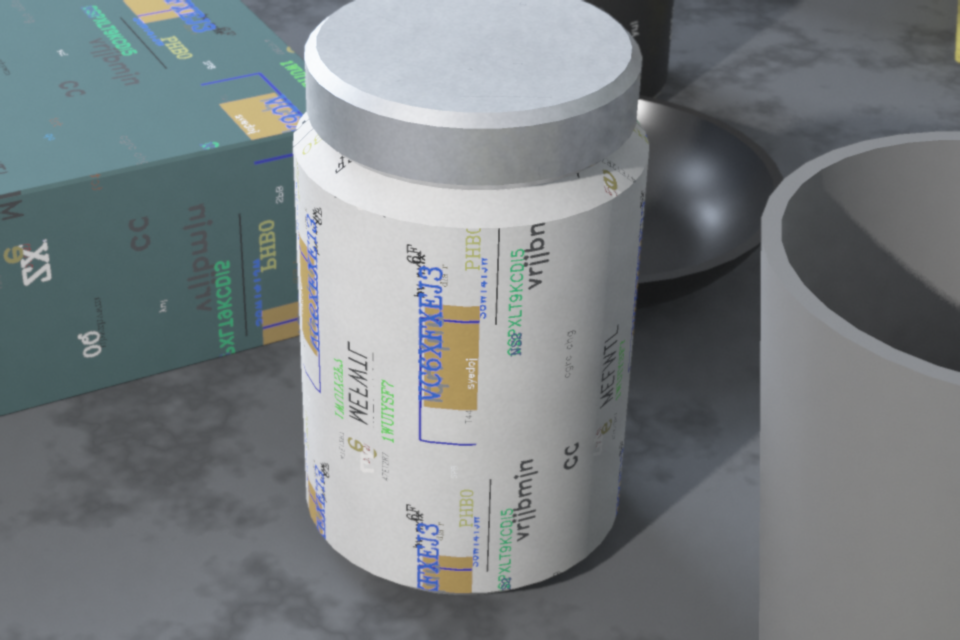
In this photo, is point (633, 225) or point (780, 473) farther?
point (633, 225)

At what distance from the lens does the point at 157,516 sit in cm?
38.1

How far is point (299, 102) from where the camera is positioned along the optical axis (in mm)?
422

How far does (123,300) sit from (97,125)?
4.1cm

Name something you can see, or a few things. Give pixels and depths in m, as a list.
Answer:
- jar (467,284): 0.314 m

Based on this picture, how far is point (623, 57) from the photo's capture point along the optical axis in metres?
0.321

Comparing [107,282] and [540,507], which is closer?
[540,507]

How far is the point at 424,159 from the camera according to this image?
0.305 m

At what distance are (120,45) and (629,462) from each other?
6.57 inches

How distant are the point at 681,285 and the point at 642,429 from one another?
0.125 ft

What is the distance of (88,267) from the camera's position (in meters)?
0.401

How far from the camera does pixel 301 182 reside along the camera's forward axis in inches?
12.90

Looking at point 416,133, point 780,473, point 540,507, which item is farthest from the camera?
point 540,507

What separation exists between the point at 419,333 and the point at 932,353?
0.091 meters

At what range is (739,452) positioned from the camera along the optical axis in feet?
1.329

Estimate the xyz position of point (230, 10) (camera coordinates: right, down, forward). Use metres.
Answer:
(-0.066, -0.082, 0.467)

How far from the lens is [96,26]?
456mm

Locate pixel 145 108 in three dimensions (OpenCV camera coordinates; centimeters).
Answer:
(-7.9, -5.0, 41.8)
